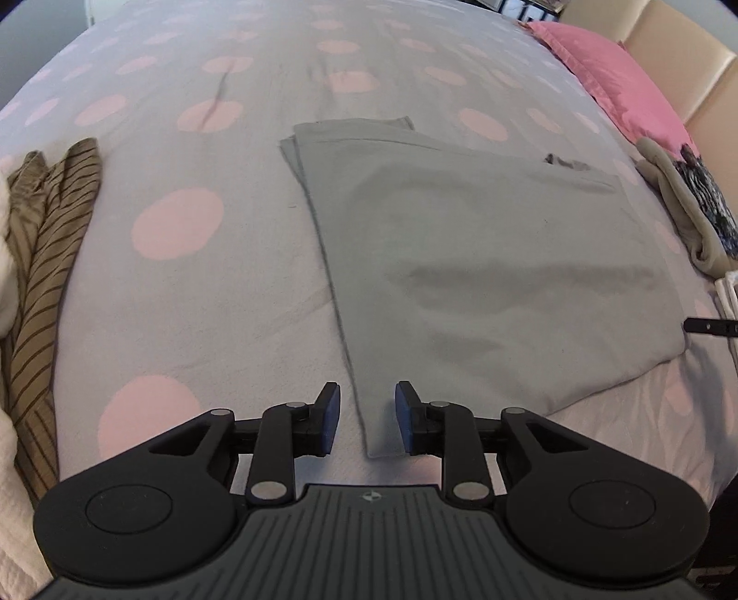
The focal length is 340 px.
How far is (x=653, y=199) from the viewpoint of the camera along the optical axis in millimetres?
465

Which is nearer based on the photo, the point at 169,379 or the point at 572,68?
the point at 169,379

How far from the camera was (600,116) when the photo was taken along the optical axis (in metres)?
0.61

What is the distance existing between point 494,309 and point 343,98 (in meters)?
0.29

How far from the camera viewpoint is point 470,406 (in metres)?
0.21

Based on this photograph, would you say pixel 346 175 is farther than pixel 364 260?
Yes

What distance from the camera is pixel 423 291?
237mm

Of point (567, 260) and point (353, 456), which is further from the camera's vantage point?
point (567, 260)

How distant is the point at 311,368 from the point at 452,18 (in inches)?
43.31

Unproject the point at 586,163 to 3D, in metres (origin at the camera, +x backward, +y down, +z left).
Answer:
(-0.432, -0.226, -0.338)

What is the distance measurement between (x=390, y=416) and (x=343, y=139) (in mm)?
232

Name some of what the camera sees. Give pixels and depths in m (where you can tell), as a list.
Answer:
- striped brown garment (46,259)
- bed (258,296): 0.212 m
- grey garment (485,259): 0.264 m
- pink pillow (614,79): 0.648 m

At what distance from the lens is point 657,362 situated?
0.866 ft

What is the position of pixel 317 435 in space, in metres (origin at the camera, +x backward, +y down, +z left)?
(-0.093, 0.037, 0.016)

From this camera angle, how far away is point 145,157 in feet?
0.82

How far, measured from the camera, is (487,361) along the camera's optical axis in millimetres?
225

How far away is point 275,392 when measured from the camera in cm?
18.8

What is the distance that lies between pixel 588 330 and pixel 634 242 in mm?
209
